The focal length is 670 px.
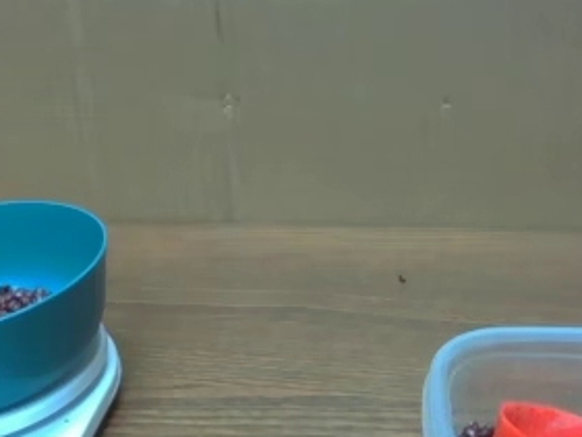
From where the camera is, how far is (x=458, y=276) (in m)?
0.54

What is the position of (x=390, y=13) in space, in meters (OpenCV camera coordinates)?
(0.080, -0.168, 0.567)

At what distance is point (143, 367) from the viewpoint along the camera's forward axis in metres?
0.44

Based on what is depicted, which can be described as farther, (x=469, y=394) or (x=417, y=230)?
(x=417, y=230)

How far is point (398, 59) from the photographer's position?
58.0cm

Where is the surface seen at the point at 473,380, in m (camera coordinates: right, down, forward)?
(0.086, 0.077, 0.326)

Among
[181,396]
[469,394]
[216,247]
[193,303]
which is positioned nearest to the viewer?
[469,394]

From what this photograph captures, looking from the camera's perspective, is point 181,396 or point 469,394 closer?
point 469,394

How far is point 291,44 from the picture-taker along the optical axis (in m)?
0.59

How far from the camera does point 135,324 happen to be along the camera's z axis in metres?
0.49

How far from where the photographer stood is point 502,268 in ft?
1.81

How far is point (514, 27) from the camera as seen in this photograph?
21.94 inches

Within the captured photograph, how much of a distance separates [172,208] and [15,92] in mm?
192

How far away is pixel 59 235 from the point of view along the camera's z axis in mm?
429

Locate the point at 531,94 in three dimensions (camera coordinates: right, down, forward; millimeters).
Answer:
(196, -102, 575)

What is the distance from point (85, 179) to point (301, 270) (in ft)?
0.83

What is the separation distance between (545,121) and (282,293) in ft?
0.86

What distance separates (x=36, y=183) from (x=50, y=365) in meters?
0.39

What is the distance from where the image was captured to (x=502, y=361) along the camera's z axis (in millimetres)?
327

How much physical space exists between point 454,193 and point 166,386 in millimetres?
324

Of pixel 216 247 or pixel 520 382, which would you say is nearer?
pixel 520 382

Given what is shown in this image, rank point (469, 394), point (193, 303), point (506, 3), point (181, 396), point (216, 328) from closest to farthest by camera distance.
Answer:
point (469, 394) < point (181, 396) < point (216, 328) < point (193, 303) < point (506, 3)

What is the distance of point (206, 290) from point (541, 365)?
27.8 centimetres
